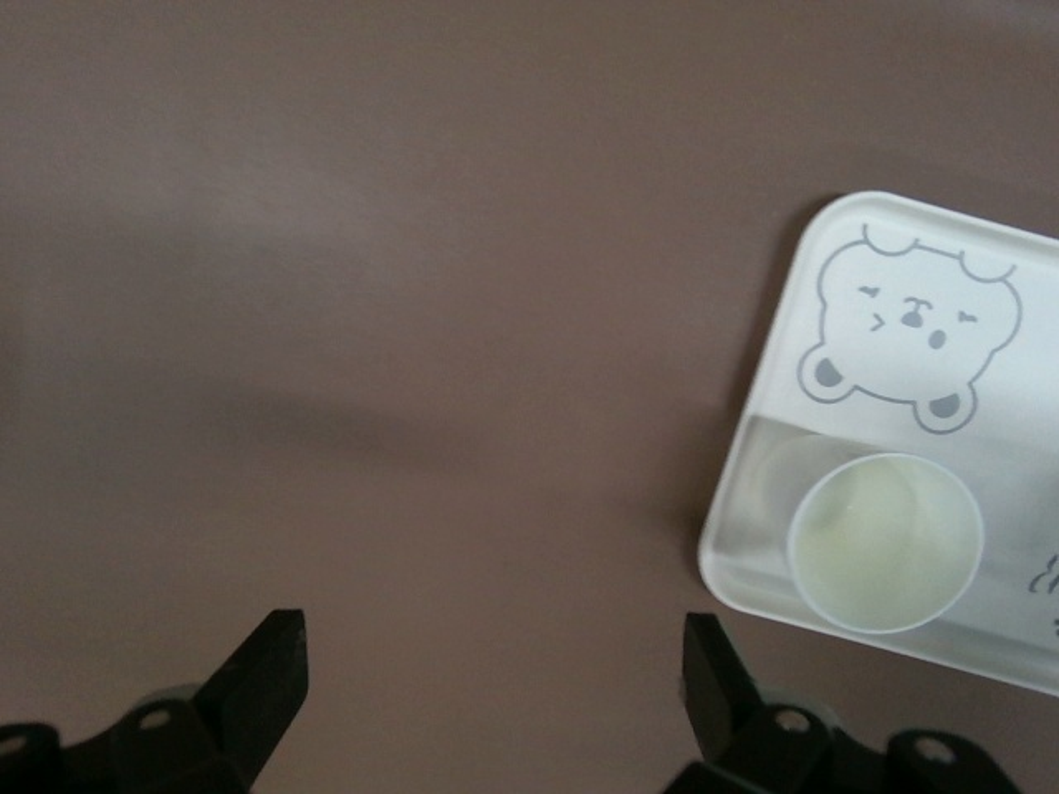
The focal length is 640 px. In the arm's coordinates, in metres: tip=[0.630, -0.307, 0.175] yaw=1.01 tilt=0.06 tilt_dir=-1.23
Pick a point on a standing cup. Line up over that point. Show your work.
Standing cup: pixel (886, 545)
Spot straight below the gripper: (528, 474)
Offset right in the image ≈ 0.186 m
Offset up in the image ≈ -0.037 m
Image right, in the arm's axes = (cos(yaw), sin(yaw)) = (cos(1.01), sin(1.01)) = (0.532, 0.847)
Image up, in the arm's axes = (-sin(yaw), cos(yaw)) = (-0.847, 0.532)
Move = offset right × image right + offset up × image up = 0.186 × (0.532, 0.847) + (-0.037) × (-0.847, 0.532) = (0.130, 0.138) m
Goal = tip + move = (0.630, -0.307) + (0.130, 0.138) = (0.760, -0.169) m
Length of the move = √(0.130² + 0.138²) = 0.190 m
Lined up before moving (within 0.02 m)? 0.190 ≥ 0.02, so no
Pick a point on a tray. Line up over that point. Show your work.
Tray: pixel (1035, 397)
Spot straight below the gripper: (528, 474)
Offset right in the image ≈ 0.260 m
Offset up in the image ≈ 0.039 m
Image right, in the arm's axes = (cos(yaw), sin(yaw)) = (cos(1.01), sin(1.01)) = (0.532, 0.847)
Image up, in the arm's axes = (-sin(yaw), cos(yaw)) = (-0.847, 0.532)
Move = offset right × image right + offset up × image up = 0.260 × (0.532, 0.847) + 0.039 × (-0.847, 0.532) = (0.105, 0.241) m
Goal = tip + move = (0.630, -0.307) + (0.105, 0.241) = (0.735, -0.066) m
Length of the move = √(0.105² + 0.241²) = 0.263 m
Lined up before moving (within 0.02 m)? 0.263 ≥ 0.02, so no
